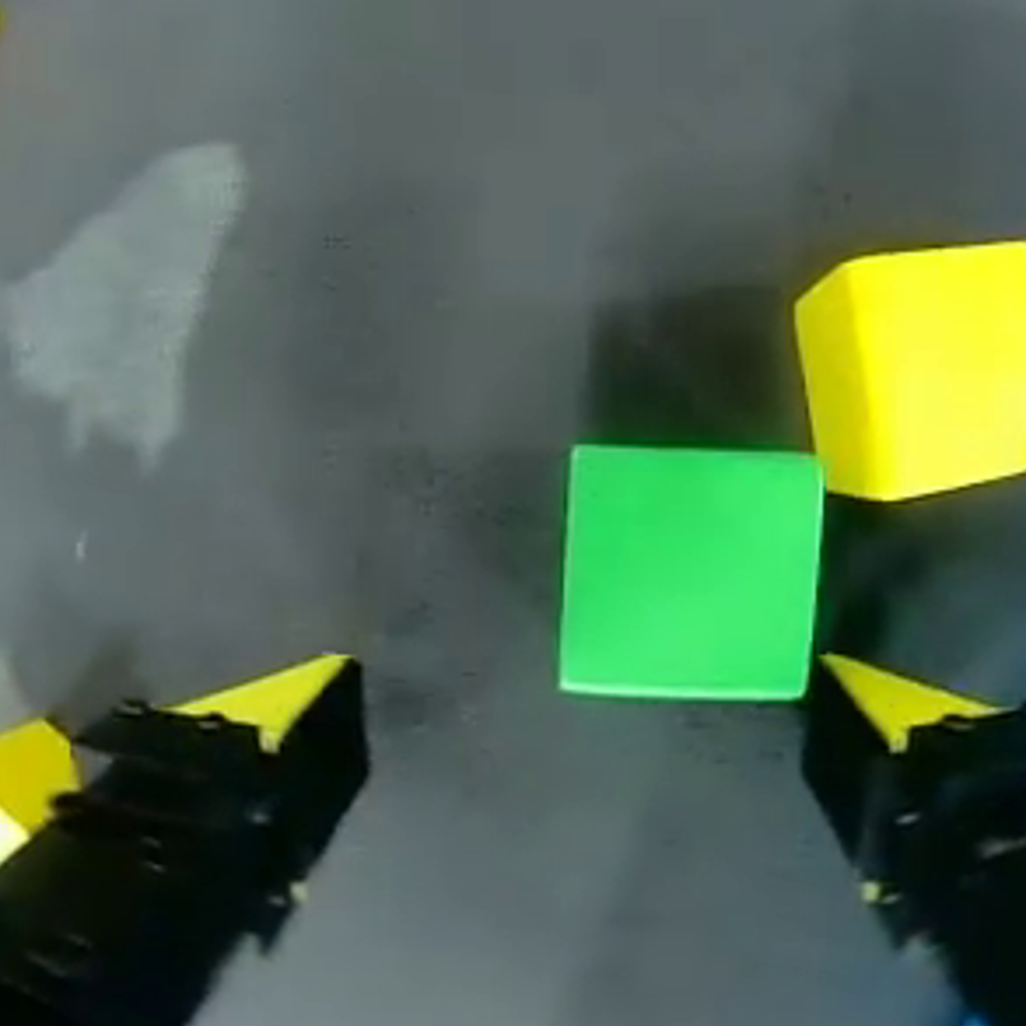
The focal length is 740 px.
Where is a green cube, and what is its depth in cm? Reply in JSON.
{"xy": [695, 576], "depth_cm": 8.0}
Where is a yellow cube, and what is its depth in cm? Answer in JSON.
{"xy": [933, 369], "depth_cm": 8.2}
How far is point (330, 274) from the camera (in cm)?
11.3
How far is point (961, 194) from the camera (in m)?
0.11
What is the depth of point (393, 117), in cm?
11.5
